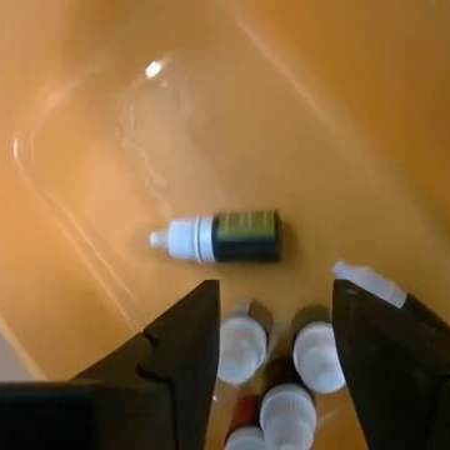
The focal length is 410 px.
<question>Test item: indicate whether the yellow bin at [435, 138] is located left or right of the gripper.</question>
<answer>right</answer>
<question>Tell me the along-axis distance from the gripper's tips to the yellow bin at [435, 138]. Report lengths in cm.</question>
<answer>2.0</answer>
